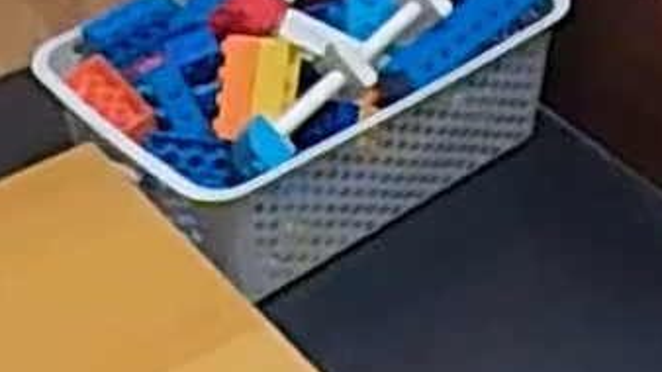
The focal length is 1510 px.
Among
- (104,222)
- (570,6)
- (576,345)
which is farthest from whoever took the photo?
(570,6)

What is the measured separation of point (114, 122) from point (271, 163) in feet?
0.369

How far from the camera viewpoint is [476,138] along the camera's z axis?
102.3 cm

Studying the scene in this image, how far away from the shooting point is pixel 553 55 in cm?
104.1

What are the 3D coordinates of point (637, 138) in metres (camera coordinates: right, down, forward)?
(0.203, -0.032, 1.002)

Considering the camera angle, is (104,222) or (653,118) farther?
(653,118)

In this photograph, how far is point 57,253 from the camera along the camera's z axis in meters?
0.705

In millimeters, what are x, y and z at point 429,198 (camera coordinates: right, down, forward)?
(67, 9, 1024)

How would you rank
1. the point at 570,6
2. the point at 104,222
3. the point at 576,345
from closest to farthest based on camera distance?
1. the point at 104,222
2. the point at 576,345
3. the point at 570,6

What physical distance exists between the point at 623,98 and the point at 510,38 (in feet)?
0.302

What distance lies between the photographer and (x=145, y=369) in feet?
2.206

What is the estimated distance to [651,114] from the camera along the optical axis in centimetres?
99.2

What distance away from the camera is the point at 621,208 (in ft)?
3.244

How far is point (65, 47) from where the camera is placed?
989 millimetres

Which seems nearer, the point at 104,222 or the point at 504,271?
the point at 104,222

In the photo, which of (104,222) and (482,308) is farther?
(482,308)

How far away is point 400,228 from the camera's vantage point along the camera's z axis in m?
1.007

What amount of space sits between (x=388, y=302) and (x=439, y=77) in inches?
5.71

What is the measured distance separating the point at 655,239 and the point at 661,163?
56 millimetres

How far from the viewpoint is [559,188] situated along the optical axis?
3.315ft

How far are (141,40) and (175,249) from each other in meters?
0.316

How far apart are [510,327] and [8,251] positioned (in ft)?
1.133

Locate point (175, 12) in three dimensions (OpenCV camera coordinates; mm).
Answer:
(-103, -114, 1001)
